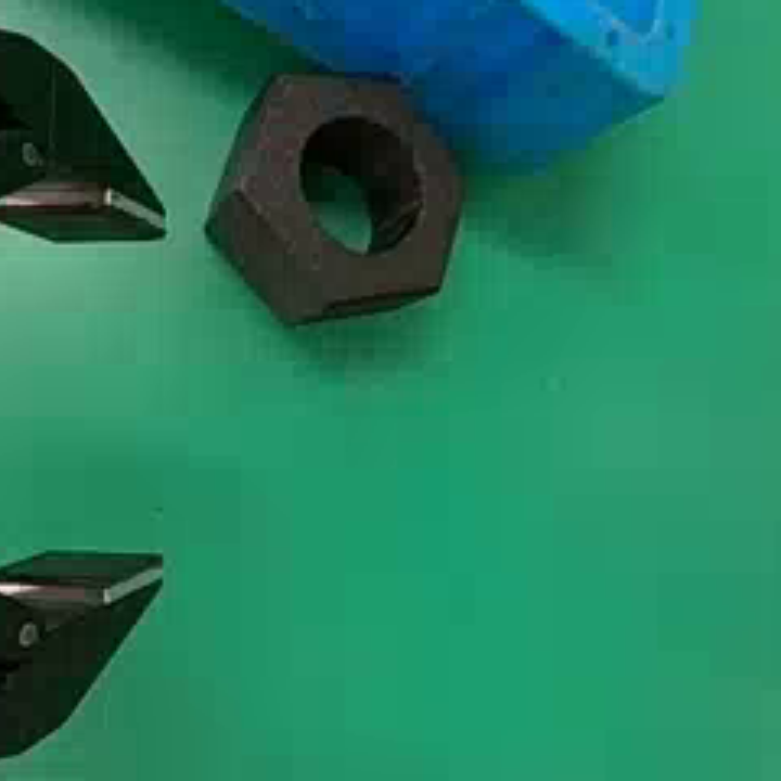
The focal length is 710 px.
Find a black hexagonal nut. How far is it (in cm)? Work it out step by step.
Pixel: (333, 122)
Endpoints: (309, 321), (370, 78)
Size in the image = √((370 - 309)² + (321 - 78)²) = 251 px
True size ≈ 9.4 cm
Distance from the camera = focal length · true size / size in the image = 710 · 9.4 / 251 = 26.6 cm
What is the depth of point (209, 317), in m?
0.276
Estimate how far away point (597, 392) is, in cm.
37.9
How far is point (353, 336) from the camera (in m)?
0.308
